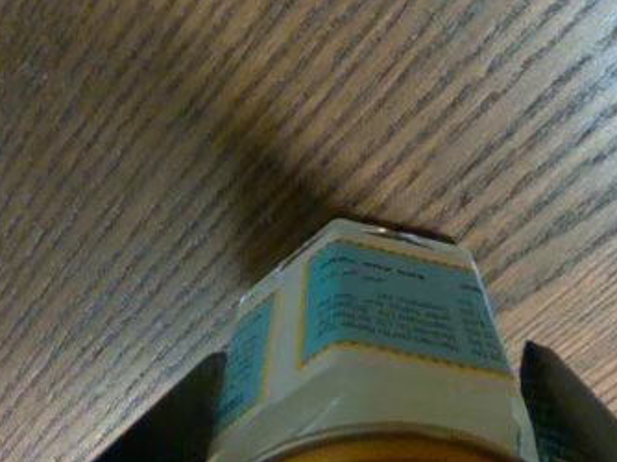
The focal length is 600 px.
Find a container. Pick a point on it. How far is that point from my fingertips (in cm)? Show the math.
Where the fingertips would meet: pixel (351, 386), depth ≈ 9.5 cm
Container: pixel (372, 409), depth ≈ 6.5 cm
Forward = object depth - fingertip depth = 6.5 - 9.5 = -3.0 cm
Right of the fingertips ≈ 0.2 cm
Down from the fingertips ≈ -0.8 cm
Total distance = √(forward² + right² + down²) = √((-3.0)² + 0.2² + (-0.8)²) = 3.1 cm
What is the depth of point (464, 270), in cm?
9.1
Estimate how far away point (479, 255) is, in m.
0.10
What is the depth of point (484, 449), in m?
0.07
